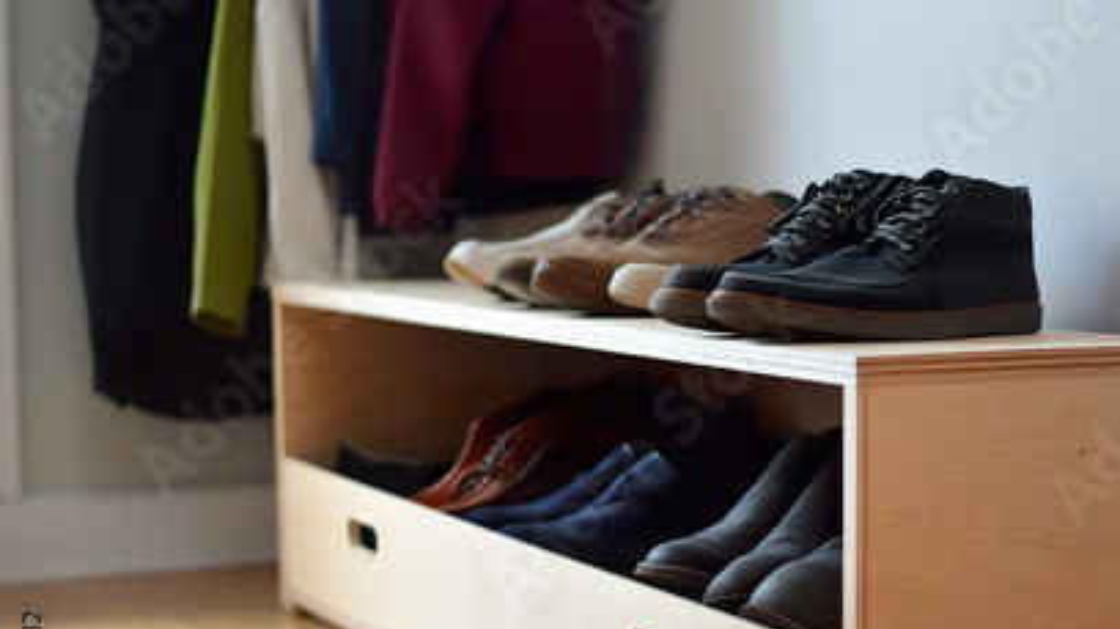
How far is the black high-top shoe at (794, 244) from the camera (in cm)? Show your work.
Edges: (670, 321), (905, 177)
True size parallel to the image plane ≈ 24.9 cm
Apparent size = sqrt((905 - 670)^2 + (321 - 177)^2) = 276 px
Focal length ≈ 1900 px
Distance = focal length * true size / apparent size = 1900 * 24.9 / 276 = 171.4 cm
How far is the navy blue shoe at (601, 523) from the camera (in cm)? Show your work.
Edges: (518, 539), (670, 462)
True size parallel to the image plane ≈ 17.9 cm
Apparent size = sqrt((670 - 518)^2 + (539 - 462)^2) = 170 px
Distance = focal length * true size / apparent size = 1900 * 17.9 / 170 = 200.1 cm
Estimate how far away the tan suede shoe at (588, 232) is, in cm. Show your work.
Edges: (502, 297), (657, 179)
True size parallel to the image plane ≈ 21.8 cm
Apparent size = sqrt((657 - 502)^2 + (297 - 179)^2) = 195 px
Distance = focal length * true size / apparent size = 1900 * 21.8 / 195 = 212.4 cm
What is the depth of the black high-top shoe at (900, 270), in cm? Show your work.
Edges: (707, 301), (1038, 280)
True size parallel to the image plane ≈ 28.6 cm
Apparent size = sqrt((1038 - 707)^2 + (301 - 280)^2) = 332 px
Distance = focal length * true size / apparent size = 1900 * 28.6 / 332 = 163.7 cm
